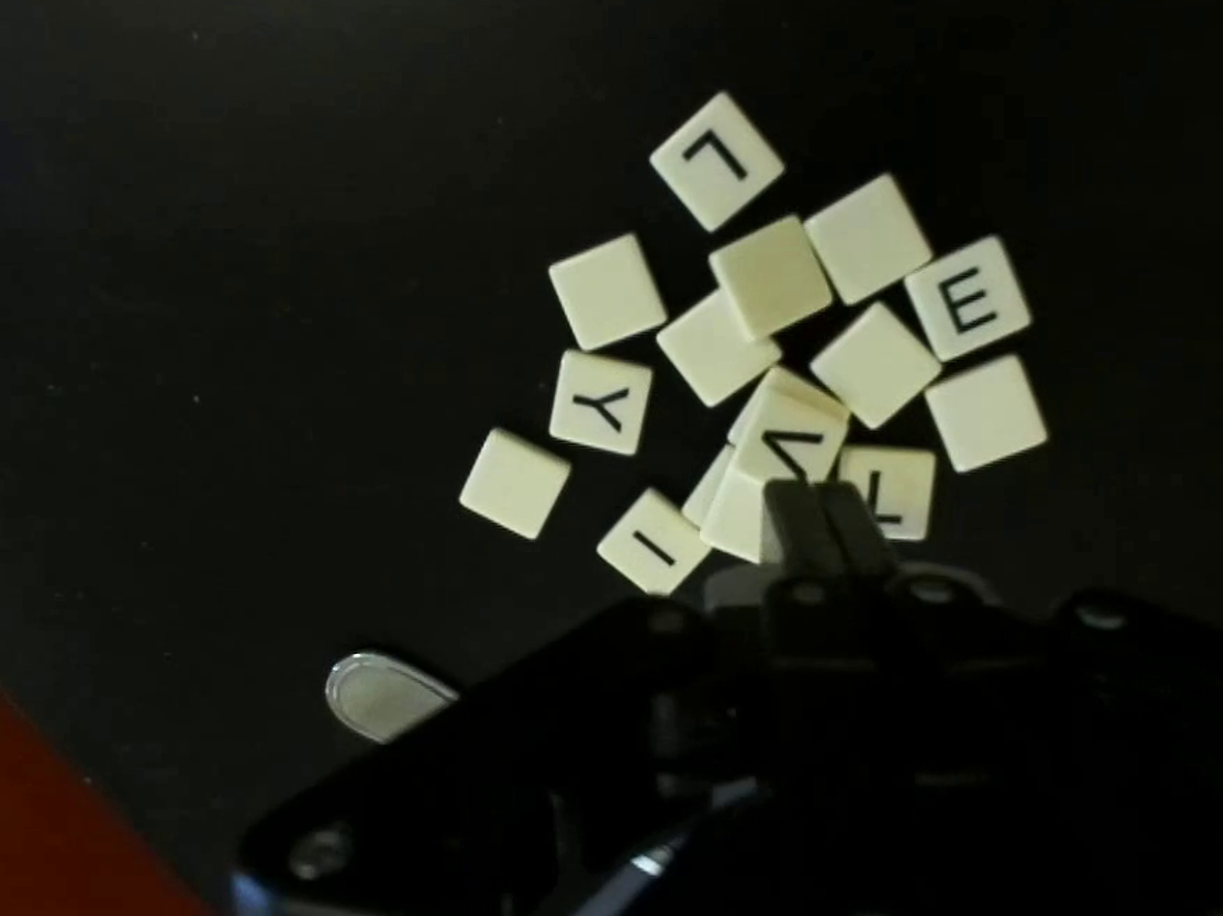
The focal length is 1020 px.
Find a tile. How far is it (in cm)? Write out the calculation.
Pixel: (714, 162)
Edge pixels: (678, 195), (755, 129)
Span in the image = √((755 - 678)² + (195 - 129)²) = 101 px
True span ≈ 1.9 cm
Depth = focal length · true span / span in the image = 1020 · 1.9 / 101 = 19.2 cm
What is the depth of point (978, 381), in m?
0.199
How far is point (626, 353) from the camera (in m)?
0.207
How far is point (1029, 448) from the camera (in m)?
0.203
